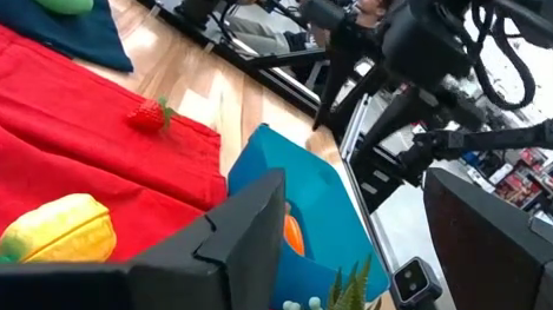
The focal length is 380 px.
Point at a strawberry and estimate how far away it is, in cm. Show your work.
Location: (149, 119)
Endpoints: (137, 129), (165, 106)
Size in the image = sqrt((165 - 137)^2 + (129 - 106)^2) = 36 px
Real size: about 3.6 cm
Distance from the camera = focal length * real size / size in the image = 380 * 3.6 / 36 = 38.0 cm
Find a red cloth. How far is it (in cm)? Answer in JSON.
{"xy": [44, 142], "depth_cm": 28.6}
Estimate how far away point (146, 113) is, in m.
0.387
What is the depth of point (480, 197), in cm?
8.5
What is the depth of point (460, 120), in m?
0.324
